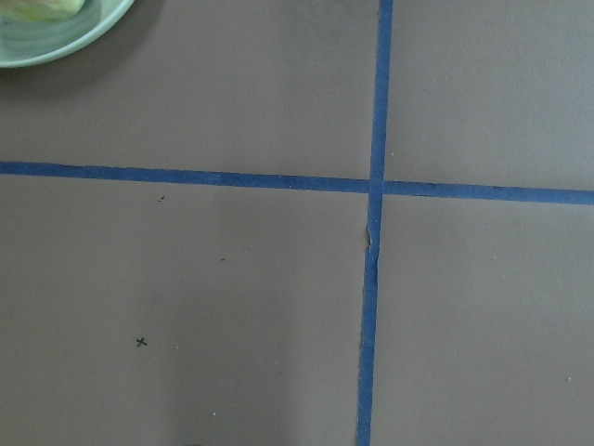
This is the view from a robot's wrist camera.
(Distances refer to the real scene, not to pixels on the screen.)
### Can you measure pixel 539,163 to pixel 7,226?
15.9 inches

### How far is pixel 237,226 from where the picture was taken?
12.7 inches

### dist pixel 567,182 to pixel 480,111?
3.2 inches

### Compute the depth of pixel 83,87 in camera coordinates.
13.0 inches

### Find the distance between pixel 567,182 and the camera.
12.4 inches

